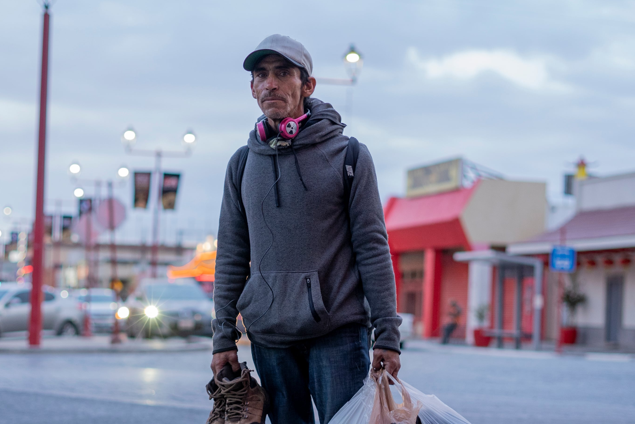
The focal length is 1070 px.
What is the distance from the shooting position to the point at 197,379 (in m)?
13.6

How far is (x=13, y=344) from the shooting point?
21.5 meters

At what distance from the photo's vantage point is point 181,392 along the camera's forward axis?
461 inches

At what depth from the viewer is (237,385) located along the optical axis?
3.80 metres

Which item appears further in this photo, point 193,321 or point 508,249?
point 508,249

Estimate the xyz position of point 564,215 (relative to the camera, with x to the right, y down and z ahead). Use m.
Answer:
(9.04, 0.14, 39.71)

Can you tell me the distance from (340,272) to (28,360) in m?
14.3

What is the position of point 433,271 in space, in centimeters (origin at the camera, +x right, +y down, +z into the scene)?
(476, 247, 4428)

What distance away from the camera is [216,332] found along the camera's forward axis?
12.9 ft

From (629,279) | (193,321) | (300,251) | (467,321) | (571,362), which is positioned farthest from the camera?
(467,321)

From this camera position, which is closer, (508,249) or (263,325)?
(263,325)

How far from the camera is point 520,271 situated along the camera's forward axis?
35656mm

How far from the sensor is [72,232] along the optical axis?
7010cm

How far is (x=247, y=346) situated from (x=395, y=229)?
857 inches

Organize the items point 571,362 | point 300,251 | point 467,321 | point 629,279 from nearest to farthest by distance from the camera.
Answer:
point 300,251
point 571,362
point 629,279
point 467,321

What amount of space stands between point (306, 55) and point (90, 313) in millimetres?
28238

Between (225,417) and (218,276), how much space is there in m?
0.54

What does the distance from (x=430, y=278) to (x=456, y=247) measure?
1.77m

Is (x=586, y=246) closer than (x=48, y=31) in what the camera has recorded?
No

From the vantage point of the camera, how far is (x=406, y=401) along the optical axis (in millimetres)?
3530

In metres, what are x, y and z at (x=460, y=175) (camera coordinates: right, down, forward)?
(5.48, -1.40, 41.51)

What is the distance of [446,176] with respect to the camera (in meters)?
42.6

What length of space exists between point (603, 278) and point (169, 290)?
14.9 metres
